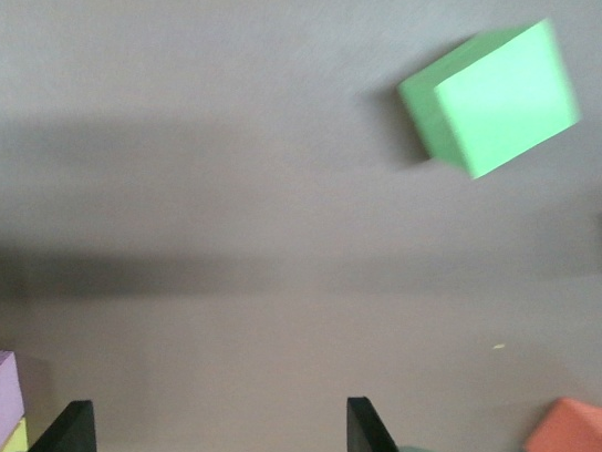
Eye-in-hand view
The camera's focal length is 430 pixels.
gripper goes 200 millimeters forward, fingertips past the green block at (497, 96)? Answer in JSON. Answer: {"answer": true}
Quick one: left or right to back the gripper off from the pinkish-red block at (563, 445)? Answer in JSON. Answer: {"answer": "left"}
Horizontal centring check: should the green block at (497, 96) move left or right, with the camera held still? Answer in JSON. Answer: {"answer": "left"}
